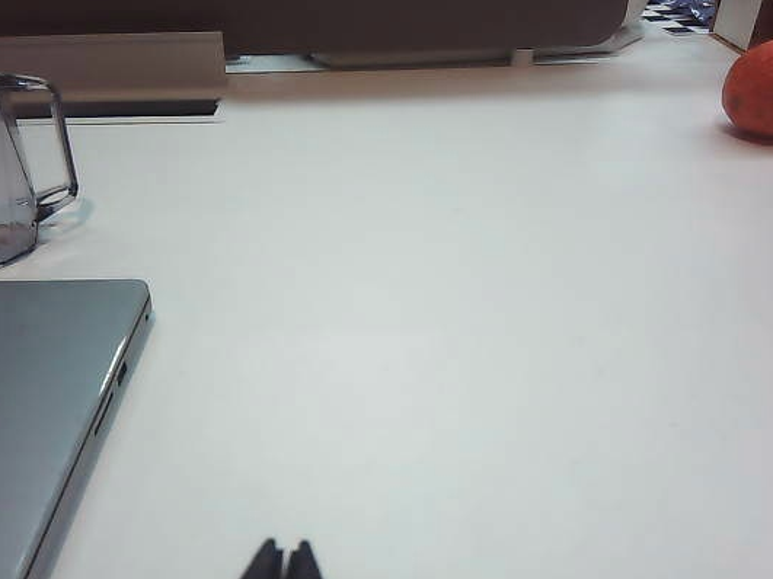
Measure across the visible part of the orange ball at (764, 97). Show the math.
Physical span ≈ 7.3 cm
Opposite edges: (764, 42), (764, 137)
Apparent span = 137 - 42 = 95 px
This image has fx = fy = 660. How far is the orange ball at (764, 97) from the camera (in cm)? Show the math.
Depth = focal length · physical span / apparent span = 660 · 7.3 / 95 = 50.7 cm
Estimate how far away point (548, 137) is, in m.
0.562
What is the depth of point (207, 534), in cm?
25.0
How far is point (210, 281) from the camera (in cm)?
39.3
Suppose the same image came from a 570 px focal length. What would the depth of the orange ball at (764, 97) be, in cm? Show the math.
Depth = focal length · physical span / apparent span = 570 · 7.3 / 95 = 43.8 cm
